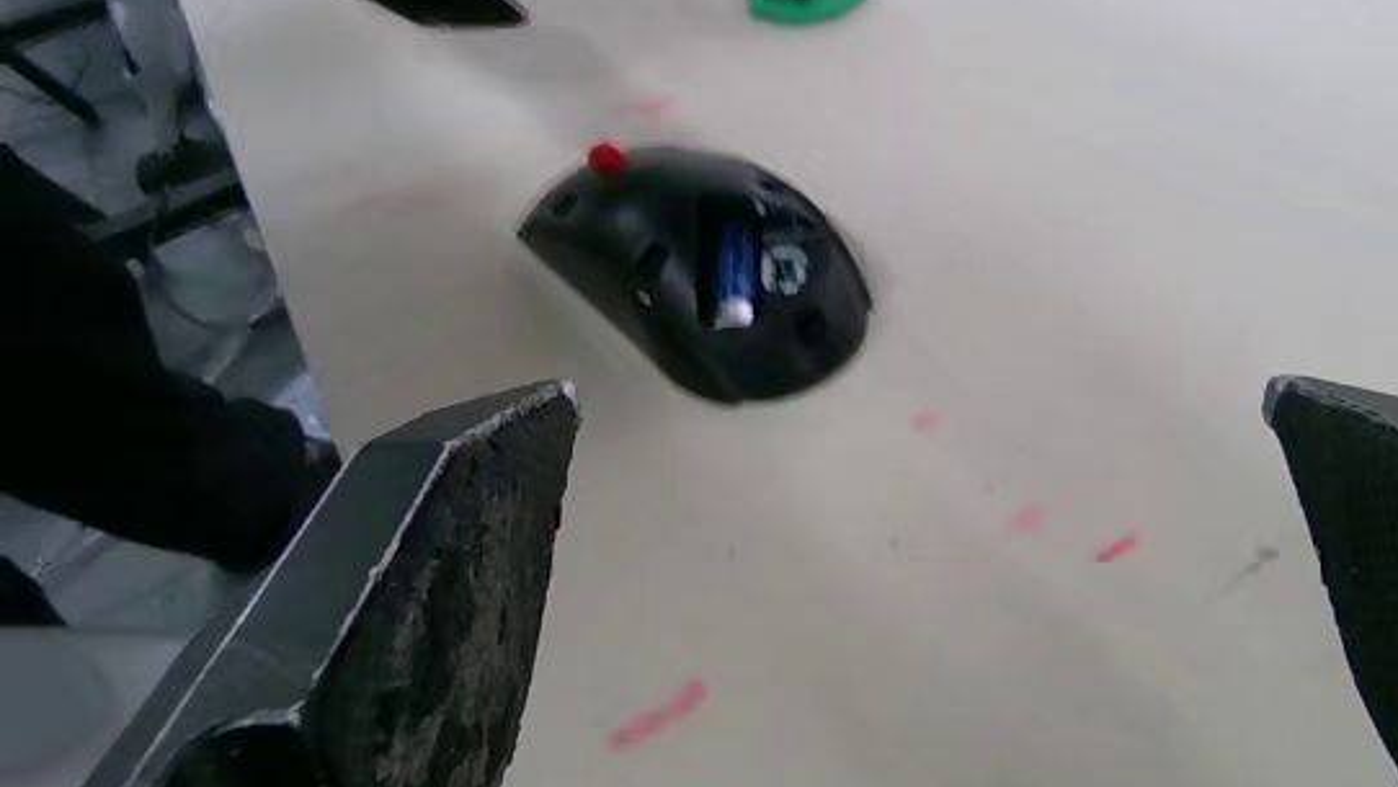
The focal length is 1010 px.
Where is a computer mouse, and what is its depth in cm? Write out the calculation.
Pixel: (702, 254)
Edges: (637, 341), (783, 182)
Apparent size = √((783 − 637)² + (341 − 182)²) = 216 px
Physical size ≈ 5.8 cm
Distance from the camera = focal length × physical size ÷ apparent size = 1010 × 5.8 ÷ 216 = 27.1 cm
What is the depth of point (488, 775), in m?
0.075
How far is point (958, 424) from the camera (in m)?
0.241
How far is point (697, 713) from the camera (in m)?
0.193
